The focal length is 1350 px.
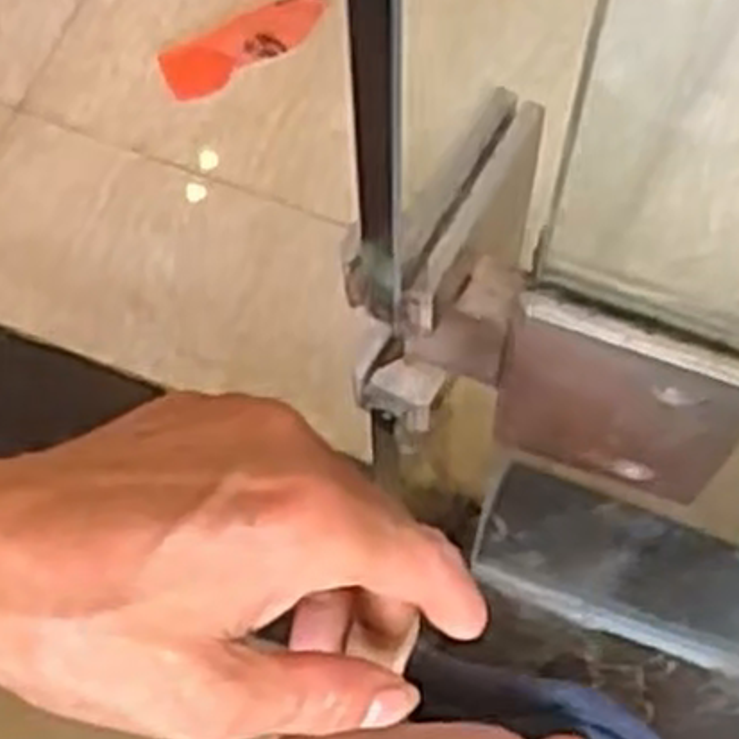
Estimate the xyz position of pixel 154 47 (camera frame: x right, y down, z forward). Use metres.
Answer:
(-0.119, -0.180, 0.763)

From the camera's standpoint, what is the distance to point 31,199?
0.735 m

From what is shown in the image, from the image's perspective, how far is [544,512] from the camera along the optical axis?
53.9 centimetres

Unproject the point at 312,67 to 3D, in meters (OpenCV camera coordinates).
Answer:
(-0.031, -0.169, 0.753)

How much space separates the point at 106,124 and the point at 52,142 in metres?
0.030

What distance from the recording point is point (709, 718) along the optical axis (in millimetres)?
515

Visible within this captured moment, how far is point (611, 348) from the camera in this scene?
0.889 feet

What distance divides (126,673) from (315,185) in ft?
1.481

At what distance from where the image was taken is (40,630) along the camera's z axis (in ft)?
1.030

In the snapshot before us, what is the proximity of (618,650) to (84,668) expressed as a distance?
268 millimetres

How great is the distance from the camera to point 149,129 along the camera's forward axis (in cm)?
74.8

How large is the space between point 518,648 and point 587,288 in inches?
11.18

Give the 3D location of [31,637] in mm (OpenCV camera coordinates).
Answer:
(-75, 60, 314)

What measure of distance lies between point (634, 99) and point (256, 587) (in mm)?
501

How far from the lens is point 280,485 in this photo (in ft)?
1.057

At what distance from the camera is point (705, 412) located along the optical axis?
0.943 feet

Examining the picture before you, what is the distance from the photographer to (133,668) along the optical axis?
317mm

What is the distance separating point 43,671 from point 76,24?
523 millimetres
